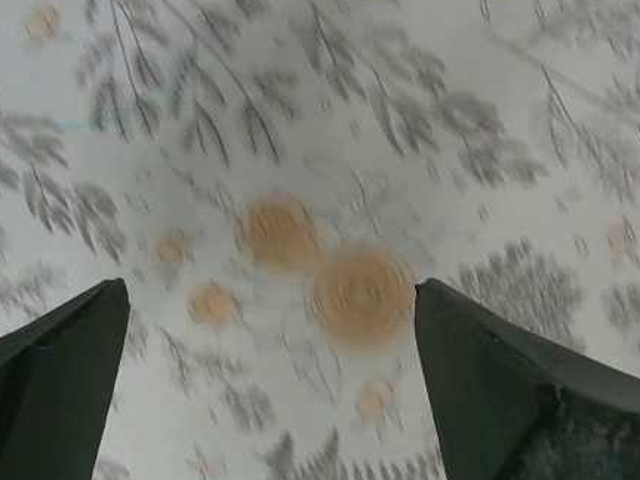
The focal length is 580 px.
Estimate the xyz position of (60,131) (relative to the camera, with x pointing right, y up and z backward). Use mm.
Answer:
(-100, 42, -213)

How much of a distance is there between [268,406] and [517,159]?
0.443 feet

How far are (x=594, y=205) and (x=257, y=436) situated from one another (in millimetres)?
158

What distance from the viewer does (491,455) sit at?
10.0 cm

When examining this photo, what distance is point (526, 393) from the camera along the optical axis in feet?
0.281

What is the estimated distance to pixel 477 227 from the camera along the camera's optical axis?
0.226m

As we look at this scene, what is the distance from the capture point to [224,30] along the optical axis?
8.37 inches

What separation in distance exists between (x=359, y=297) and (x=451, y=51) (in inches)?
3.89

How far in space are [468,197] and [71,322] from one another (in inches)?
6.28

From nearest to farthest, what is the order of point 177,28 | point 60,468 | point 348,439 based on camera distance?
1. point 60,468
2. point 177,28
3. point 348,439

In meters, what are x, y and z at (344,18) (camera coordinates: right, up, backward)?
(0.009, 0.083, -0.215)

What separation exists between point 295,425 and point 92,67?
160mm

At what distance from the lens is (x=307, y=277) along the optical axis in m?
0.225

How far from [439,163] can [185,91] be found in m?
0.100

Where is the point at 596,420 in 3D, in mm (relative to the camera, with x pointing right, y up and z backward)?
(31, -20, -68)

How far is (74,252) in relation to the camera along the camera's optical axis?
0.717 feet

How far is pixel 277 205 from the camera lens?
221 mm

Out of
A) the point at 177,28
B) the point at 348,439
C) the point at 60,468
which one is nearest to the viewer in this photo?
the point at 60,468

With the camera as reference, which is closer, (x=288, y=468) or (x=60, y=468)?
(x=60, y=468)

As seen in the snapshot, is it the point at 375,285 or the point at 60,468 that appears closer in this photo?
the point at 60,468

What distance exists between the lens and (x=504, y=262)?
0.748 ft

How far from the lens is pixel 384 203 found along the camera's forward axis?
223 millimetres
